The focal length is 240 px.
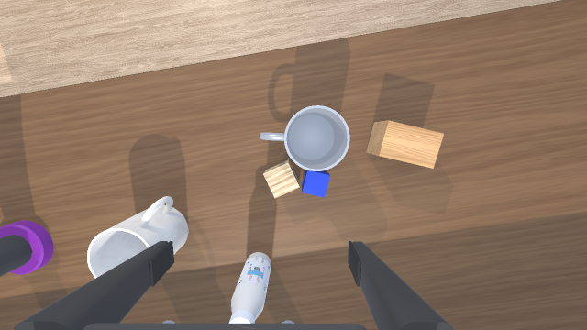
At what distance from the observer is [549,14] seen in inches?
14.75

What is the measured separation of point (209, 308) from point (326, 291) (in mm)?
215

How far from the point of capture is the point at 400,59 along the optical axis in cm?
38.5

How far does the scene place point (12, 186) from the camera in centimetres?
41.7

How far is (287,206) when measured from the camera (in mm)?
418

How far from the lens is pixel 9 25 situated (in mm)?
959

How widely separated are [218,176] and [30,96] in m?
0.33

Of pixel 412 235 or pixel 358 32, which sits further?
pixel 358 32

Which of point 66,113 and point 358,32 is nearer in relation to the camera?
point 66,113

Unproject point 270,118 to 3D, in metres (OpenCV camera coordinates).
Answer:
(-0.038, -0.075, 0.399)

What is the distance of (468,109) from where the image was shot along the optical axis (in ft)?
1.29

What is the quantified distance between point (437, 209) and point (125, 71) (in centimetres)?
116.6

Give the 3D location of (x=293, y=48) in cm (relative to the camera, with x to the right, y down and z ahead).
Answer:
(0.1, -18.3, 38.4)

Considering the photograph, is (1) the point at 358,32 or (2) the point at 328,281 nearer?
(2) the point at 328,281

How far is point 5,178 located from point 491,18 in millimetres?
831

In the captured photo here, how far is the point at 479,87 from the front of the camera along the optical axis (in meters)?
0.39

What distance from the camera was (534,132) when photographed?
0.40 meters

